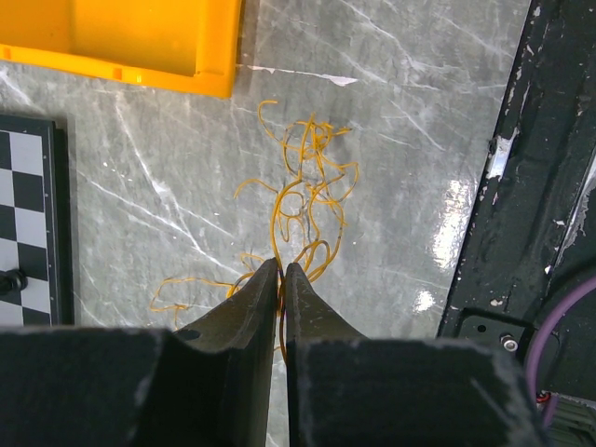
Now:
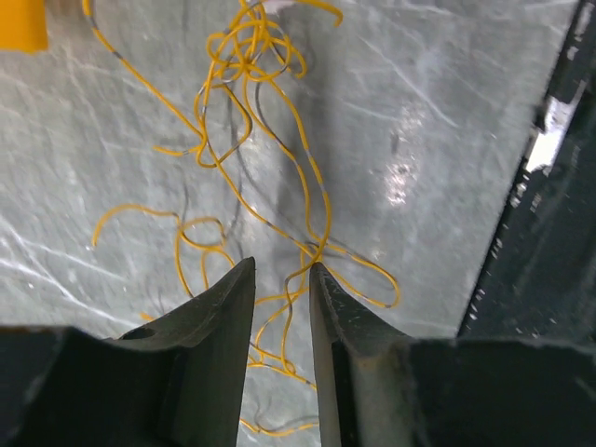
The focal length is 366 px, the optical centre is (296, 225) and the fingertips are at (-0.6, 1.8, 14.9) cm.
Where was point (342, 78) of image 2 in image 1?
[378, 120]
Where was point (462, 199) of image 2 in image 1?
[448, 195]
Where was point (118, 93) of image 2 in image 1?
[254, 123]
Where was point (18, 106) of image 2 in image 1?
[198, 128]
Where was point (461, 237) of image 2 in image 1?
[449, 220]
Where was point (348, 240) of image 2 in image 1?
[376, 218]
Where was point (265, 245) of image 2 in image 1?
[325, 218]
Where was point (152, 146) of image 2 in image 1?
[267, 153]
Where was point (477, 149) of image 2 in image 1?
[456, 164]
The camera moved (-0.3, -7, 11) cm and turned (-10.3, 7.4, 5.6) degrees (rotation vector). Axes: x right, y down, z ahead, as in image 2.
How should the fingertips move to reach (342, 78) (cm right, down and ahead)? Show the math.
Match in image 1: (378, 120)
Lens distortion: small
Without the rotation = (378, 120) rotated by (10.3, -7.4, -5.6) degrees = (319, 41)
Parallax in y = 41 - 78 = -37 px
Pixels from centre = 41 - 225 = -184 px
Depth = (focal length * move down - pixels from centre * move ahead) / parallax = (366 * (-7) - (-184) * 11) / (-37) = (-2562 - (-2024)) / (-37) = -538 / (-37) = 14.5 cm
Right of the camera = (x - centre x) * depth / focal length = (342 - 296) * 14.5 / 366 = 1.8 cm
Down from the camera = (y - centre y) * depth / focal length = (78 - 225) * 14.5 / 366 = -5.8 cm
From the fingertips = (right, down, depth) - fingertips = (1.8, -5.8, 14.5) - (-0.6, 1.8, 14.9) = (2.4, -7.6, -0.4) cm
Would the fingertips close on that exact spot? no
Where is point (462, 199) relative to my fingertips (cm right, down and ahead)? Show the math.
Match in image 1: (448, 195)
Lens distortion: small
Without the rotation = (448, 195) rotated by (10.3, -7.4, -5.6) degrees = (392, 117)
Parallax in y = 117 - 199 = -82 px
Pixels from centre = 117 - 225 = -108 px
Depth = (focal length * move down - pixels from centre * move ahead) / parallax = (366 * (-7) - (-108) * 11) / (-82) = (-2562 - (-1188)) / (-82) = -1374 / (-82) = 16.8 cm
Right of the camera = (x - centre x) * depth / focal length = (462 - 296) * 16.8 / 366 = 7.6 cm
Down from the camera = (y - centre y) * depth / focal length = (199 - 225) * 16.8 / 366 = -1.2 cm
From the fingertips = (right, down, depth) - fingertips = (7.6, -1.2, 16.8) - (-0.6, 1.8, 14.9) = (8.2, -3.0, 1.9) cm
Would the fingertips close on that exact spot? no
